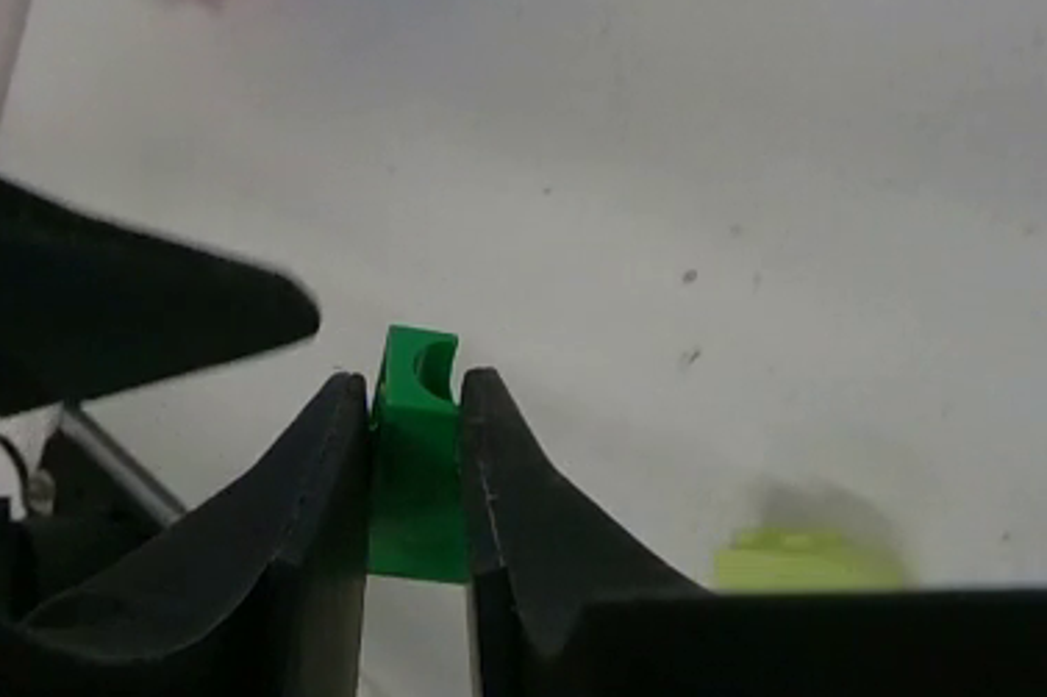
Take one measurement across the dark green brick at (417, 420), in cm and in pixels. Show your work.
True size ≈ 3.1 cm
Endpoints: (417, 329), (417, 578)
Size in pixels = 578 - 329 = 249 px
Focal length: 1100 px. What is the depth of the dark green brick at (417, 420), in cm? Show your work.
Depth = focal length · true size / size in pixels = 1100 · 3.1 / 249 = 13.7 cm
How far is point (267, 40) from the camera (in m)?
0.541
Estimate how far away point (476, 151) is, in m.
0.442
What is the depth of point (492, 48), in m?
0.442
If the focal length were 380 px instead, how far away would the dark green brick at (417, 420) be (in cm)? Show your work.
Depth = focal length · true size / size in pixels = 380 · 3.1 / 249 = 4.7 cm
